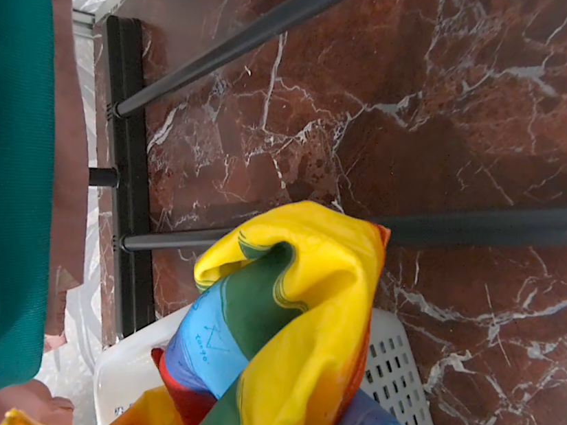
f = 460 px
**Guess how far point [532, 89] is from the lens. Use cm. Roughly is fine.**
25

**Looking at this photo, what's the depth of point [222, 7], in cm? Roughly is fine.**
46

**Estimate how far from the lens point [327, 255] is. Use cm. Roughly is fine.**
16

**Compute the depth of point [130, 303] in camera coordinates. Use cm. Roughly is fine.**
58

**Depth reading at point [370, 40], in cm? Roughly is fine.**
33

